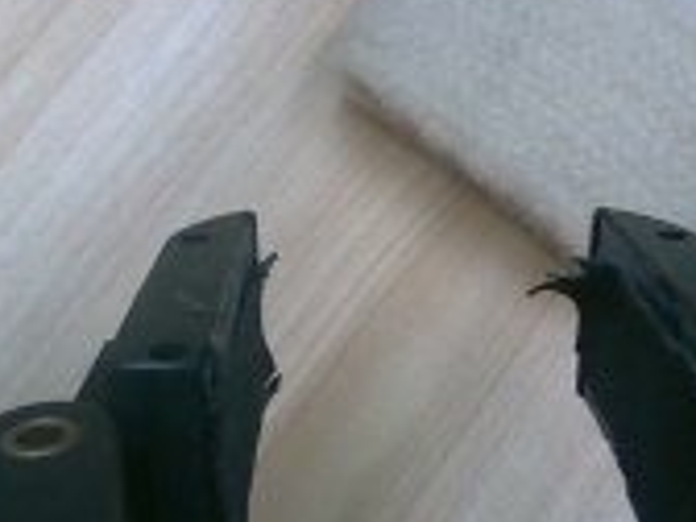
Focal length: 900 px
distance camera the cuff at (606,72)
0.160 m

Could you tell me how far apart point (432,412) and point (2,370) really are?
0.074 m

Estimate, in the real 3D scene, the distance from the cuff at (606,72) to point (300,250).
0.063 m

Can you tell how far point (300,250) is from the camera?
0.165 m

Point (275,196) — depth?
0.168 m

Depth of point (432,412) from the viewer?
0.157 m

How far off is point (287,6) from whoever took this picture?
0.182 m

Find the distance between point (171,26) and the camera.
0.178 m

